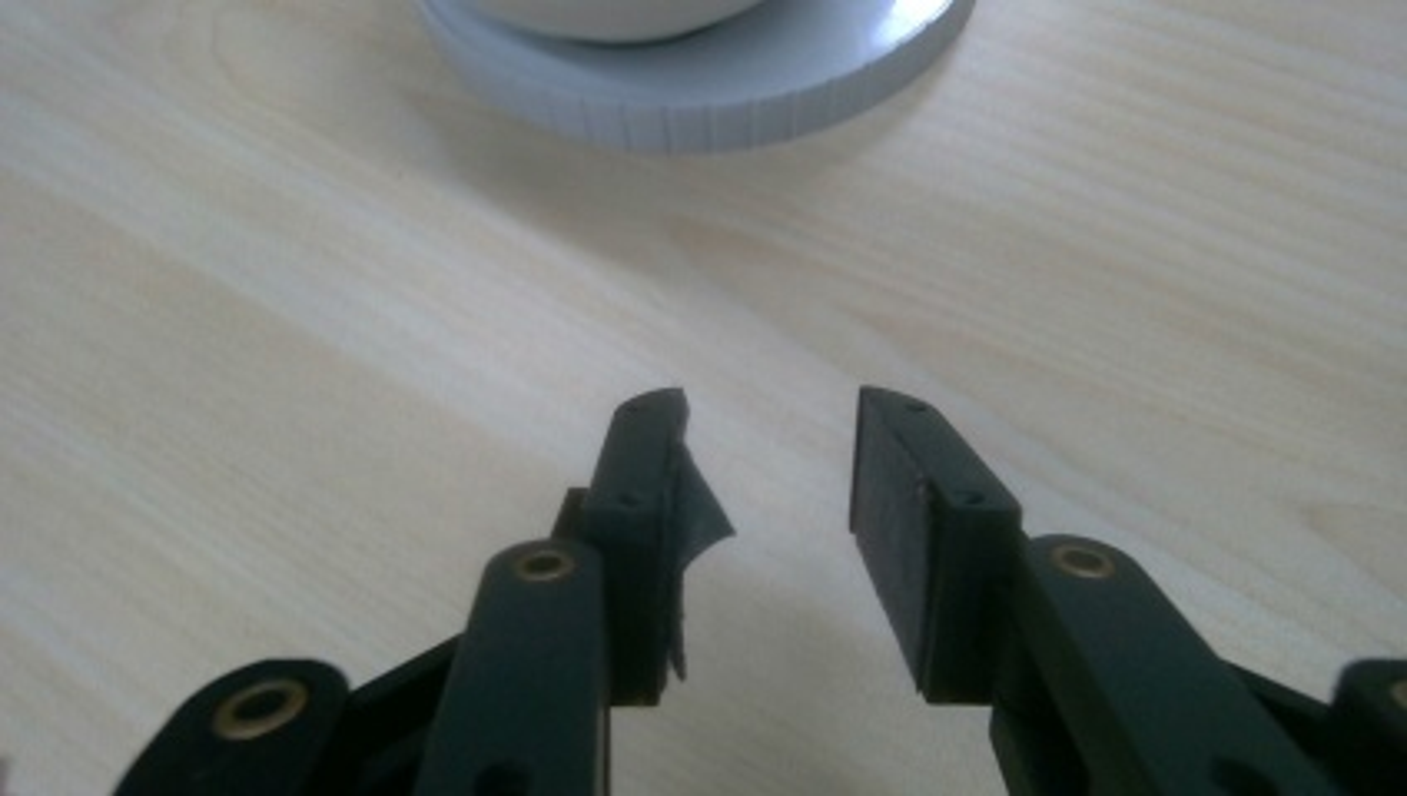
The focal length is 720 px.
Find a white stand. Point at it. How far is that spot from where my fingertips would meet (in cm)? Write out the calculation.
Where the fingertips would meet: at (759, 439), depth ≈ 11.2 cm
White stand: at (698, 84), depth ≈ 17.1 cm
Forward = object depth − fingertip depth = 17.1 − 11.2 = 5.9 cm
Right of the fingertips ≈ -1.0 cm
Down from the fingertips ≈ -8.1 cm
Distance = √(forward² + right² + down²) = √(5.9² + (-1.0)² + (-8.1)²) = 10.1 cm
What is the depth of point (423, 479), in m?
0.156
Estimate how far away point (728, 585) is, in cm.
14.5
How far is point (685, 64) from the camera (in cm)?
17.3
